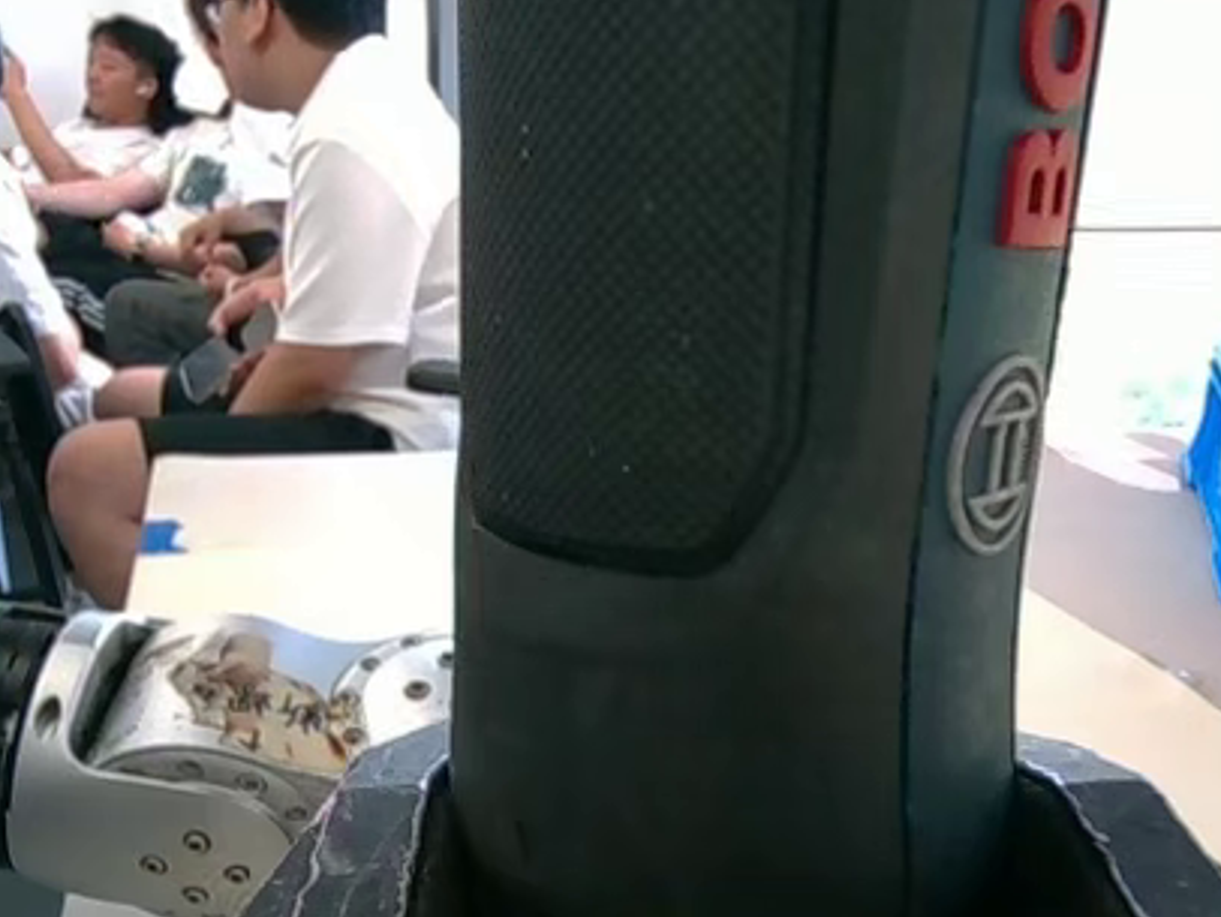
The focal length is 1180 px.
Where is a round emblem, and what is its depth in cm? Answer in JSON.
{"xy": [999, 434], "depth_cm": 6.5}
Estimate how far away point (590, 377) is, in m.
0.06
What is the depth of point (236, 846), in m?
0.25
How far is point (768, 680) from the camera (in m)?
0.07
